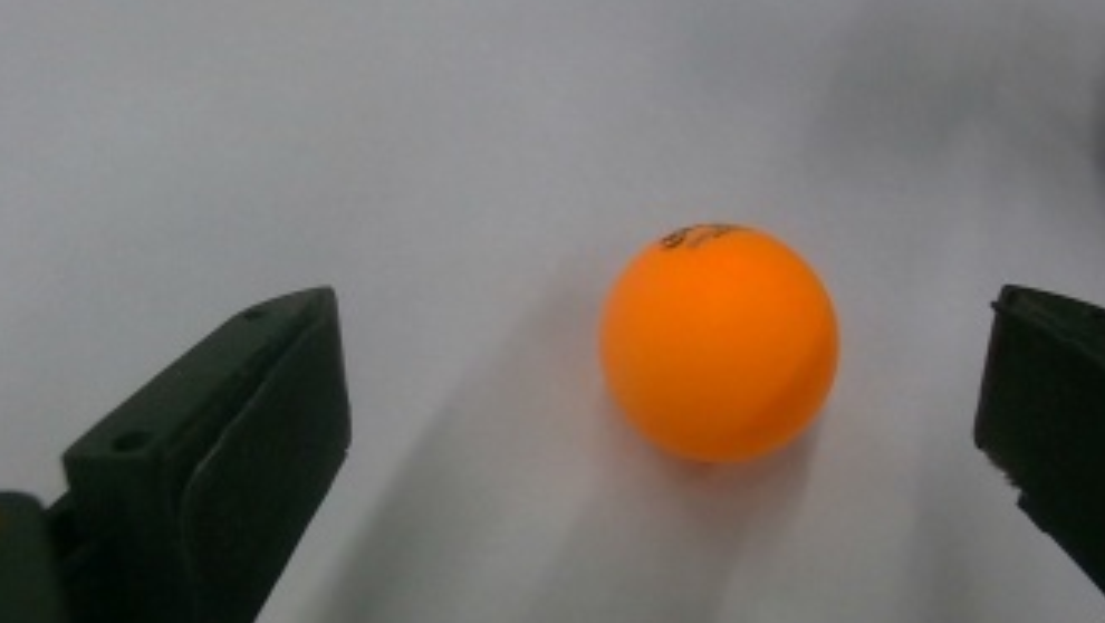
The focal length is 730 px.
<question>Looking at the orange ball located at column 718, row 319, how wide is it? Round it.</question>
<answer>4 centimetres.</answer>
